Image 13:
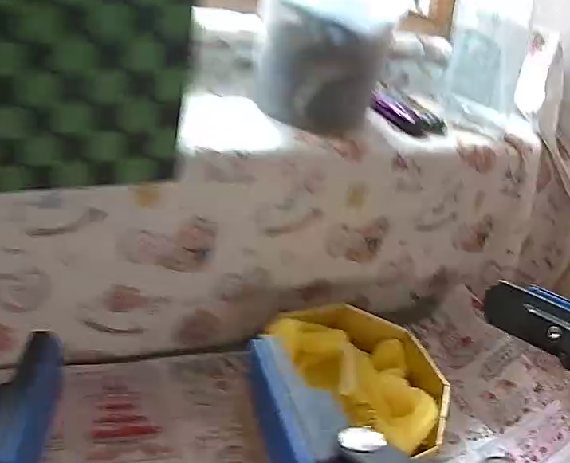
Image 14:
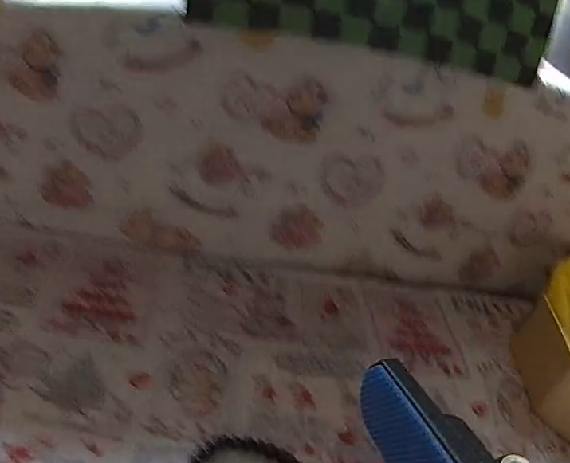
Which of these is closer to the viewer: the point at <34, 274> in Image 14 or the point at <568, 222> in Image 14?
Of the point at <568, 222> in Image 14 and the point at <34, 274> in Image 14, the one nearer the lens is the point at <34, 274> in Image 14.
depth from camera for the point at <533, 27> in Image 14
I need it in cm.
As far as I can tell, the point at <533, 27> in Image 14 is 19.3 centimeters from the camera.
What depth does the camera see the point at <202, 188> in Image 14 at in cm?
Measured from the camera, the point at <202, 188> in Image 14 is 25.7 centimeters away.
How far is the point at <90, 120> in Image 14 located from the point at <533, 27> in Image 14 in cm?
As the crow flies, the point at <90, 120> in Image 14 to the point at <533, 27> in Image 14 is 22.2 centimeters.
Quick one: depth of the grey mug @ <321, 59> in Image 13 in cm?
Along the camera's viewing axis, the grey mug @ <321, 59> in Image 13 is 26.5 centimeters out.
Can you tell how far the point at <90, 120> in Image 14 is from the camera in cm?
Looking through the camera, the point at <90, 120> in Image 14 is about 22.6 centimeters away.
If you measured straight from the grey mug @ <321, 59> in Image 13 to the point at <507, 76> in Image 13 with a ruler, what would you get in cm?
Measured point to point, the grey mug @ <321, 59> in Image 13 and the point at <507, 76> in Image 13 are 20.6 centimeters apart.
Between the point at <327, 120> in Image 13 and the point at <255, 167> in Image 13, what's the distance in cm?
The point at <327, 120> in Image 13 and the point at <255, 167> in Image 13 sit about 6.2 centimeters from each other.
